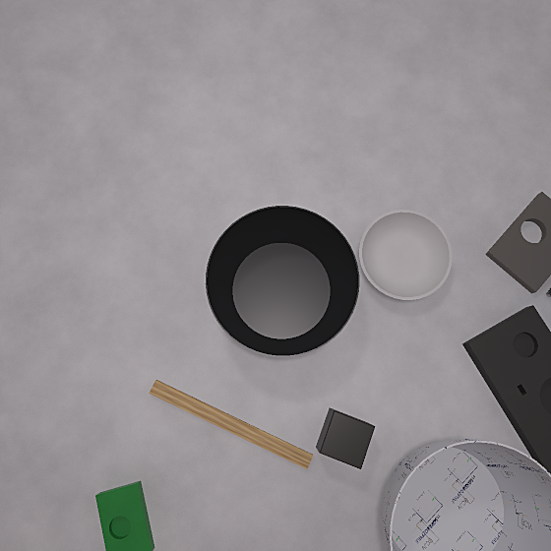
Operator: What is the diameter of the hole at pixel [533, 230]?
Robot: around 28 millimeters
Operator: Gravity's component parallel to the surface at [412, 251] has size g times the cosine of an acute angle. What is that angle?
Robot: around 90°
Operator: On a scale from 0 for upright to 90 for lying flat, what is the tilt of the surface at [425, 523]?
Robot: around 90°
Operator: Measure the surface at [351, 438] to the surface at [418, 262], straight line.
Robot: around 197 millimeters
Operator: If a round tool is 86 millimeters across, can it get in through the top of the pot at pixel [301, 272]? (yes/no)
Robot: yes
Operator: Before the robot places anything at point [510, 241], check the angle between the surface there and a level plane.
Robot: around 0°
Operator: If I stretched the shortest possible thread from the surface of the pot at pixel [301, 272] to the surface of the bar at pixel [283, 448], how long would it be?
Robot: around 77 millimeters
